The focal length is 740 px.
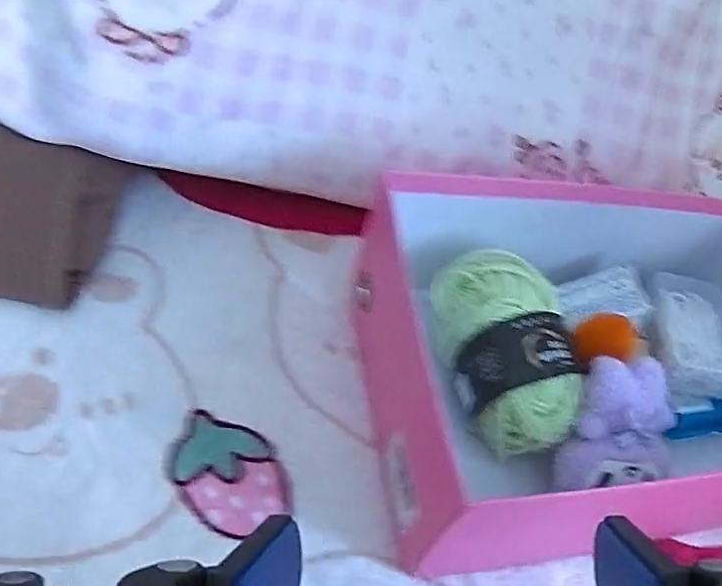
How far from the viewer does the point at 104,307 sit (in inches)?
17.89

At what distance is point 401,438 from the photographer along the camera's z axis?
1.258ft

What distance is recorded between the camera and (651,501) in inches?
13.65

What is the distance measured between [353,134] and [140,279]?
0.167m

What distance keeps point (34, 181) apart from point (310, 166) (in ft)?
0.590

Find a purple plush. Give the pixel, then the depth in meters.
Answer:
[618,421], 0.399 meters

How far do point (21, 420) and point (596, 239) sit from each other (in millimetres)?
391

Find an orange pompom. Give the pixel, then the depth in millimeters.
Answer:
(600,337), 443 millimeters

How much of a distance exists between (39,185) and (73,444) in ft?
0.520

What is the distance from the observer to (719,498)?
37.3 cm

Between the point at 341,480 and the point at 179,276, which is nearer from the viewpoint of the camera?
the point at 341,480

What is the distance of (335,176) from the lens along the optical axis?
0.499 m

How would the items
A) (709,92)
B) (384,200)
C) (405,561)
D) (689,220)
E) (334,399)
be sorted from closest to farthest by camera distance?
(405,561)
(384,200)
(334,399)
(689,220)
(709,92)

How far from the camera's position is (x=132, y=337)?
44.7cm

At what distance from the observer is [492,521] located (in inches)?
12.85

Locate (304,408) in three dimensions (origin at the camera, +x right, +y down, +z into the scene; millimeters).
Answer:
(-34, 69, 442)

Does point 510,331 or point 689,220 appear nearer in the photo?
point 510,331

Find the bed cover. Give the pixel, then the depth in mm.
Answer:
[56, 381], 419 mm

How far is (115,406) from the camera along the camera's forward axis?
418 mm

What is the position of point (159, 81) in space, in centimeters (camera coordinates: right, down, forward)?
(-11.7, -12.2, 40.7)

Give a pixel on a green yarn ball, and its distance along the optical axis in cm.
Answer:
(513, 362), 41.2 cm
